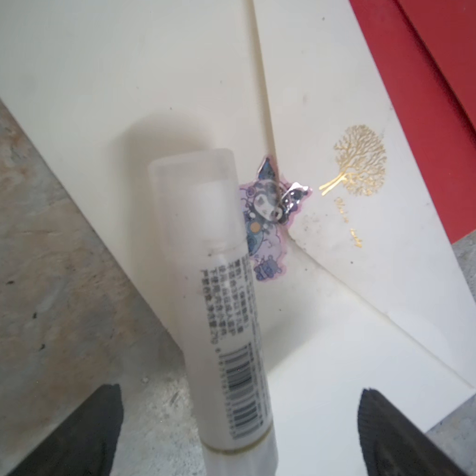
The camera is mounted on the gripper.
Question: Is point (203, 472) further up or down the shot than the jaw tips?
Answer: Down

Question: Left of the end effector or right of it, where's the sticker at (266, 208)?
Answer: Right

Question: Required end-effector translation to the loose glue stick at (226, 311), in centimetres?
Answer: Left: 0.3 cm / up: 2.7 cm / forward: 0.6 cm

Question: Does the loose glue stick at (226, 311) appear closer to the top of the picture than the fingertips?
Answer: Yes

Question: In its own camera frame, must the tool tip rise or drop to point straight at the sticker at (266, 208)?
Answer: Up

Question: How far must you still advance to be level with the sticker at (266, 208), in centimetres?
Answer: About 4.0 cm

